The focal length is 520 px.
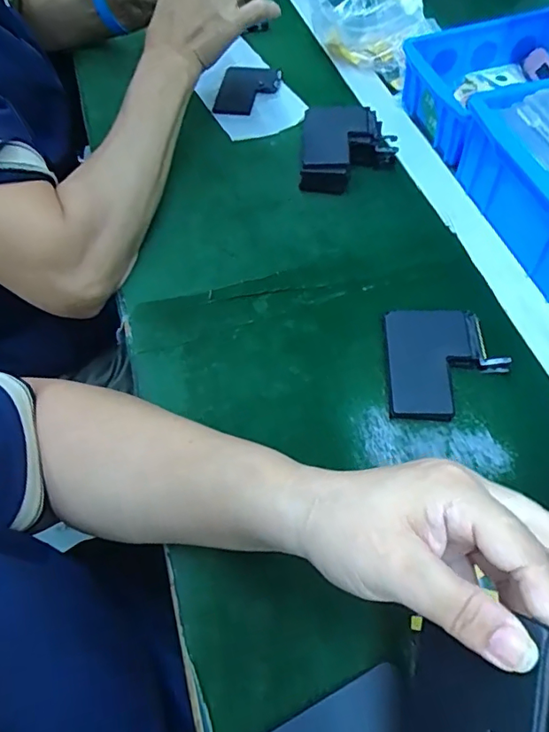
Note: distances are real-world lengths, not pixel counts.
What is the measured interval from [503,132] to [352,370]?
0.24 metres

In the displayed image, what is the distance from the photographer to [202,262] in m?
0.46

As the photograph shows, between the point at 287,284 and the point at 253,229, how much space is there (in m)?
0.08

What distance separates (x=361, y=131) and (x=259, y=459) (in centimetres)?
37.8

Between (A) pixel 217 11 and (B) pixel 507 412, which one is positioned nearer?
(B) pixel 507 412

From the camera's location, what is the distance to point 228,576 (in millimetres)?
325

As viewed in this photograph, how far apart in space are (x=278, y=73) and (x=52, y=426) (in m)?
0.51

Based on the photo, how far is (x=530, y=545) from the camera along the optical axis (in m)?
0.19

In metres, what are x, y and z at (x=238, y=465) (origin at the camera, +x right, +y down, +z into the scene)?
(-0.018, 0.049, 0.255)

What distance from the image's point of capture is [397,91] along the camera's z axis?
24.22 inches

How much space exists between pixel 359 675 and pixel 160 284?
0.32 metres

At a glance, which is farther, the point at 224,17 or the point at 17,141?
the point at 224,17

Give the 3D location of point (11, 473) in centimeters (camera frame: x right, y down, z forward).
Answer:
(-14.4, 5.9, 28.4)

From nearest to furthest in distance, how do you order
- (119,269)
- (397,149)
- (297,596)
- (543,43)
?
(297,596)
(119,269)
(397,149)
(543,43)

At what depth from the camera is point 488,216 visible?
1.578ft

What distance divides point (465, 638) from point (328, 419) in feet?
0.66

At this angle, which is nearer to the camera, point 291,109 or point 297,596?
point 297,596

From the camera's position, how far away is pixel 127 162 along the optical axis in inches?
16.65

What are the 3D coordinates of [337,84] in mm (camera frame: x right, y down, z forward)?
(77, -344, 635)

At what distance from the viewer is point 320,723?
276mm

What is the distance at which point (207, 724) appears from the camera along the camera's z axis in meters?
0.28

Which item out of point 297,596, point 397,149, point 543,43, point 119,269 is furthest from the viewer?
point 543,43

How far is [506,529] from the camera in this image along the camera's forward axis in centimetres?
19.4
